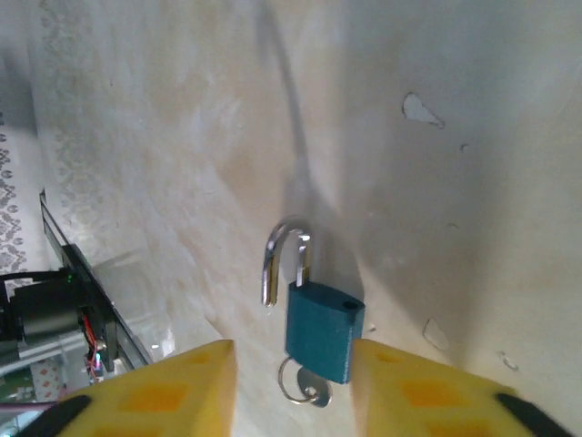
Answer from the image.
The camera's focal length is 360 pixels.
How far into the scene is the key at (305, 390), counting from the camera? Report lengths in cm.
13.1
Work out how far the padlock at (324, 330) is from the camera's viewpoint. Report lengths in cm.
10.5
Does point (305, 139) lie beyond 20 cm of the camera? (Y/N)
N
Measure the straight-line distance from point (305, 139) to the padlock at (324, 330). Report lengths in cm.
5.8
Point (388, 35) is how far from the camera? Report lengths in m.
0.085
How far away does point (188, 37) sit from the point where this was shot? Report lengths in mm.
156
